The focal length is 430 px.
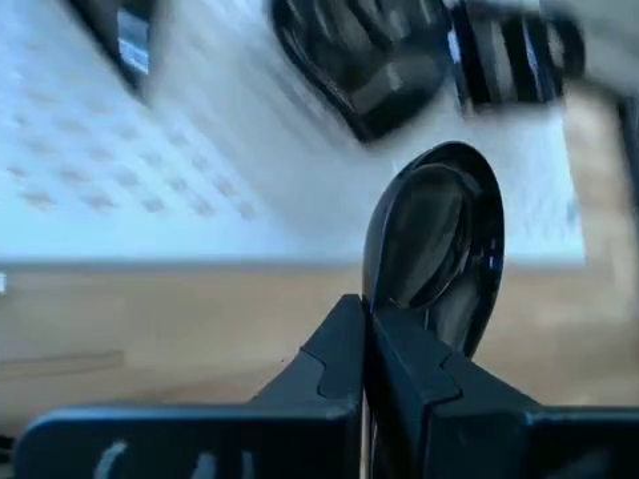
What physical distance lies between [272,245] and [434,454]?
0.112 m

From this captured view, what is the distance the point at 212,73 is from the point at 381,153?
3.11 inches

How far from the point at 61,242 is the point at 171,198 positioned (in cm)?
3.5

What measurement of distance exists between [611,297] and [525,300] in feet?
0.597

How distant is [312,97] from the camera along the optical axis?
181mm

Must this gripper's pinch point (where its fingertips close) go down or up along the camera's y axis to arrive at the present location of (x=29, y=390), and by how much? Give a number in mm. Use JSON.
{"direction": "down", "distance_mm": 65}

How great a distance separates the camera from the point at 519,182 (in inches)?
9.56

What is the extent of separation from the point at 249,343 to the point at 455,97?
0.209 metres

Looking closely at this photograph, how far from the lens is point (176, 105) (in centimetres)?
15.1

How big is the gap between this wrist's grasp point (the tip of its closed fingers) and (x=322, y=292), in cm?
23.7

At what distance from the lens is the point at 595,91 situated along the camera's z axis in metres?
0.635

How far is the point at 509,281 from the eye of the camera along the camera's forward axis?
1.501 feet

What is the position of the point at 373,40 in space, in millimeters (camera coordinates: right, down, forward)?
(23, -83, 180)

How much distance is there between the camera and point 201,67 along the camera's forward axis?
159 millimetres

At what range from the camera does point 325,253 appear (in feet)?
0.564

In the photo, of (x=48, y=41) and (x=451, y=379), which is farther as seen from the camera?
(x=48, y=41)

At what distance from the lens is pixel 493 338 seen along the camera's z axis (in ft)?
1.411

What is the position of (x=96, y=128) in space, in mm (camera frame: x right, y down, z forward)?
(-71, -35, 138)

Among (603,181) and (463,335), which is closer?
(463,335)

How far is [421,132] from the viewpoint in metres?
0.210

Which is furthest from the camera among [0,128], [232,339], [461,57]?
[232,339]

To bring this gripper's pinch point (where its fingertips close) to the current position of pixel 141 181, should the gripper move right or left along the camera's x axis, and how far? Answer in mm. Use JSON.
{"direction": "left", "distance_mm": 70}

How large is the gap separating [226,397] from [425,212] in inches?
8.97

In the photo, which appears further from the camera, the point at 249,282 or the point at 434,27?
the point at 249,282

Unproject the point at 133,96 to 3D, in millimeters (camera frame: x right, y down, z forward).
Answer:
(-62, -48, 145)

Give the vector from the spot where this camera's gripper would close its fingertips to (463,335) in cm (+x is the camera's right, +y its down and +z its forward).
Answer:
(3.1, 0.9, 1.9)

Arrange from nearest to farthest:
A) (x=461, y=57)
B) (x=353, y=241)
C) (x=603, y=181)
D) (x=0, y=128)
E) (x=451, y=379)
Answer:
1. (x=451, y=379)
2. (x=0, y=128)
3. (x=353, y=241)
4. (x=461, y=57)
5. (x=603, y=181)
